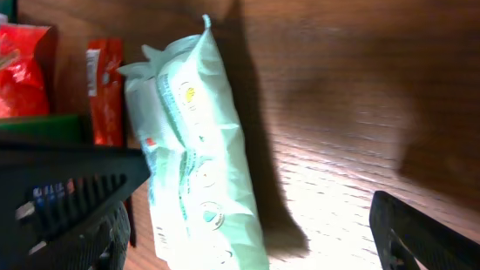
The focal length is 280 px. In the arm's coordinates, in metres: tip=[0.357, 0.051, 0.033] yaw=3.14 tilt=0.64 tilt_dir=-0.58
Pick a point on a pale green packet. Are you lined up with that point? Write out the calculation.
Pale green packet: at (195, 152)
Going straight down, the gripper lands at: (293, 185)
Gap right in the image ≈ -0.043 m
Gap up in the image ≈ 0.014 m
Image right, in the arm's axes = (cos(yaw), sin(yaw)) = (cos(3.14), sin(3.14)) = (-1.000, 0.002)
Image up, in the arm's axes = (-sin(yaw), cos(yaw)) = (-0.002, -1.000)
Move = gap right × image right + gap up × image up = -0.043 × (-1.000, 0.002) + 0.014 × (-0.002, -1.000) = (0.043, -0.014) m
New position = tip + move = (0.357, 0.051) + (0.043, -0.014) = (0.400, 0.037) m
Distance to move = √(0.043² + (-0.014)²) = 0.045 m
Lined up (within 0.02 m)? 0.045 ≥ 0.02, so no
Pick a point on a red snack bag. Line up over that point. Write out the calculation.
Red snack bag: at (10, 77)
Going straight down, the gripper lands at: (293, 185)
Gap right in the image ≈ -0.230 m
Gap up in the image ≈ 0.055 m
Image right, in the arm's axes = (cos(yaw), sin(yaw)) = (cos(3.14), sin(3.14)) = (-1.000, 0.002)
Image up, in the arm's axes = (-sin(yaw), cos(yaw)) = (-0.002, -1.000)
Move = gap right × image right + gap up × image up = -0.230 × (-1.000, 0.002) + 0.055 × (-0.002, -1.000) = (0.230, -0.055) m
New position = tip + move = (0.357, 0.051) + (0.230, -0.055) = (0.587, -0.004) m
Distance to move = √(0.230² + (-0.055)²) = 0.236 m
Lined up already (within 0.02 m)? 0.236 ≥ 0.02, so no
